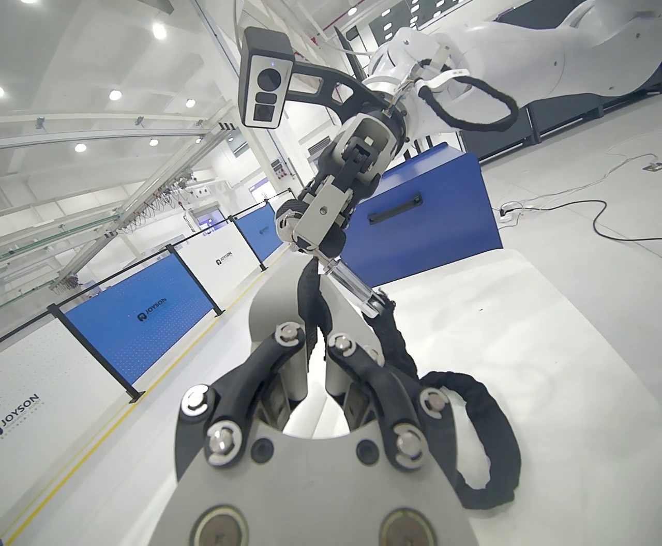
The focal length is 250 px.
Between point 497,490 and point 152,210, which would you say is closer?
point 497,490

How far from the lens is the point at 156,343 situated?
2.812 metres

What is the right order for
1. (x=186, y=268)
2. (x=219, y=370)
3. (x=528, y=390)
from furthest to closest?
(x=186, y=268) > (x=219, y=370) > (x=528, y=390)

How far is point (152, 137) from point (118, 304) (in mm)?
4081

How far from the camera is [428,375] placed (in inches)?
13.77

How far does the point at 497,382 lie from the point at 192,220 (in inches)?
260.95

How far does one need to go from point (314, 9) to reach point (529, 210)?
18.058ft

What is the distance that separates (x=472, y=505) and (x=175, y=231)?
21.799 ft

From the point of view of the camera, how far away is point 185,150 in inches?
210.76

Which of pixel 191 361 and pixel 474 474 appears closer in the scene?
pixel 474 474

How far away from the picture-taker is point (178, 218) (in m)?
5.872

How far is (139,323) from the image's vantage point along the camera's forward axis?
8.920ft

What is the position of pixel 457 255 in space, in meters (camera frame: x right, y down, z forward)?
(0.364, -0.058, 0.629)

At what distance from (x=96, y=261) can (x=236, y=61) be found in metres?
4.726

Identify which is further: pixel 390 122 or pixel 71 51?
pixel 71 51

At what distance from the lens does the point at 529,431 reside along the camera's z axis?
23.4 centimetres

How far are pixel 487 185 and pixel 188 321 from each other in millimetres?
4108

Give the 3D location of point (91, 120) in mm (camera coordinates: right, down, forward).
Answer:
(-3605, -2517, 3636)

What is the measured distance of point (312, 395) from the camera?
0.400 metres

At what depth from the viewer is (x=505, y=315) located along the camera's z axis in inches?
14.90

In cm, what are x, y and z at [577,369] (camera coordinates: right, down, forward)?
(29.6, 10.4, 25.7)

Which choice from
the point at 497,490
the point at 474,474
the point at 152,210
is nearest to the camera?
the point at 497,490

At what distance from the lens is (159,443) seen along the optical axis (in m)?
1.664
